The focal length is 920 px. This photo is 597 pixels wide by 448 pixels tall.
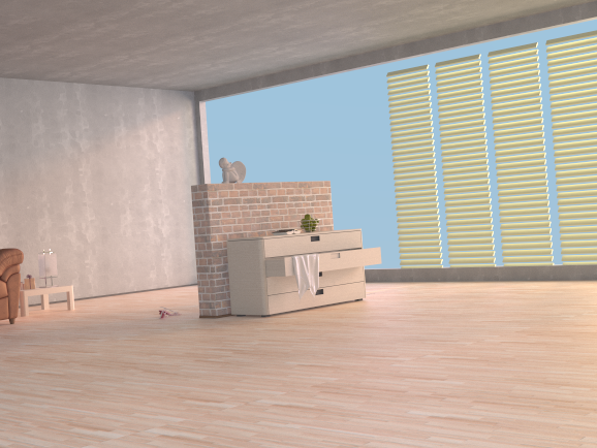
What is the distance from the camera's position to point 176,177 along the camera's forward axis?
1160cm

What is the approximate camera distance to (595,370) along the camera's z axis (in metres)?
3.77

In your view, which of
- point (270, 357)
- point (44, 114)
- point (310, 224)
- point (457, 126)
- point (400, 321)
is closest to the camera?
point (270, 357)

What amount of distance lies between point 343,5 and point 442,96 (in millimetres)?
1985

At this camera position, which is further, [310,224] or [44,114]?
[44,114]

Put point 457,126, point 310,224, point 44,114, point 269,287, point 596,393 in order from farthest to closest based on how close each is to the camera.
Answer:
point 44,114
point 457,126
point 310,224
point 269,287
point 596,393

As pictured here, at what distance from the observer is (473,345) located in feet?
15.6

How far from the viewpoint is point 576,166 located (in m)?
8.12

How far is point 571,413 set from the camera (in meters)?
3.03

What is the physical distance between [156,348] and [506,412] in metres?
3.00

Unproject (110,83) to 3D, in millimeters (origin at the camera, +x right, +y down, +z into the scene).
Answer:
(-2177, -1638, 10810)

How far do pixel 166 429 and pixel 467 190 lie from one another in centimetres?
613

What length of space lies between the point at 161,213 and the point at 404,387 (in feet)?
26.3

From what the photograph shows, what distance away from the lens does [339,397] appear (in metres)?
3.64

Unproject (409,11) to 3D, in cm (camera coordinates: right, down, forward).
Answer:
(97, -185, 791)

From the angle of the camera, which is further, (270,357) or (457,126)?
(457,126)

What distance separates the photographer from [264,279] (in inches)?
276

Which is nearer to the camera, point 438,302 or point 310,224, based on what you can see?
point 438,302

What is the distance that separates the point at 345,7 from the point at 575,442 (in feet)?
18.2

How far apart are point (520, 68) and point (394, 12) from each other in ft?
4.70

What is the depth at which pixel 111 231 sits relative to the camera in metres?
10.9

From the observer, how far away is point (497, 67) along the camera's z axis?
865cm

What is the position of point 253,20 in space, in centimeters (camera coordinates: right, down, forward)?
(-38, -176, 792)
